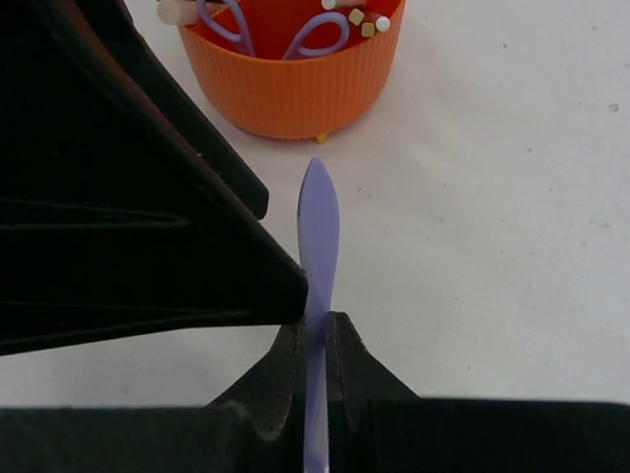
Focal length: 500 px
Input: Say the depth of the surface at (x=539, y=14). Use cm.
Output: 42.2 cm from the camera.
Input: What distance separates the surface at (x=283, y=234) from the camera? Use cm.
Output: The depth is 33.7 cm.
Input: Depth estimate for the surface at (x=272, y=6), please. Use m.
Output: Estimated at 0.291 m.
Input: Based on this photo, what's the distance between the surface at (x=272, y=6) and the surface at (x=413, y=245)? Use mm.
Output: ~172 mm
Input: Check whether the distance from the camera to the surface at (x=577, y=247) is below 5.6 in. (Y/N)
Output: N
